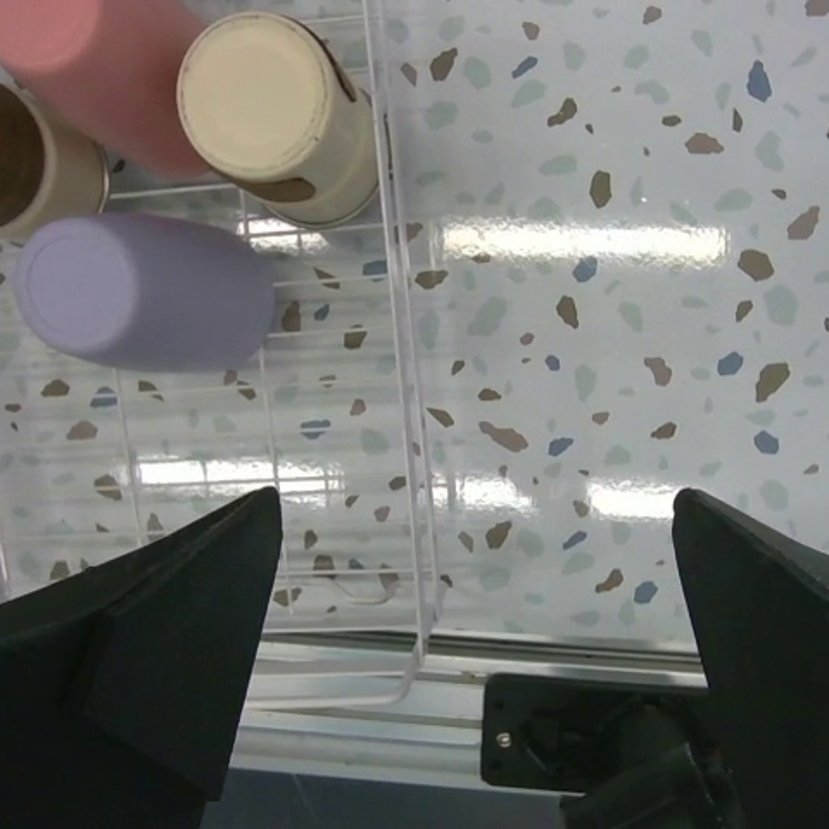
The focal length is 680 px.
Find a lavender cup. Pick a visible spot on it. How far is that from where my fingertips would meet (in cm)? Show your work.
Where the fingertips would meet: pixel (475, 507), depth ~ 14.9 cm
Lavender cup: pixel (120, 292), depth ~ 25.6 cm
Forward = object depth - fingertip depth = 25.6 - 14.9 = 10.7 cm
Right of the fingertips ~ -13.6 cm
Down from the fingertips ~ -6.8 cm
Distance = sqrt(forward**2 + right**2 + down**2) = sqrt(10.7**2 + (-13.6)**2 + (-6.8)**2) = 18.6 cm
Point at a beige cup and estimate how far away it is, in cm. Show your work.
Location: (273, 113)
Edges: (199, 36), (367, 204)
Size in the image = sqrt((367 - 199)**2 + (204 - 36)**2) = 238 px
Physical size ~ 10.1 cm
Depth = focal length * physical size / size in the image = 680 * 10.1 / 238 = 28.9 cm
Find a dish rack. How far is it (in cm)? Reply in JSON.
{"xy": [90, 458], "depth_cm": 42.6}
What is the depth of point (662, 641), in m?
0.415
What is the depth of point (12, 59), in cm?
24.9
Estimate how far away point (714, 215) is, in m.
0.384
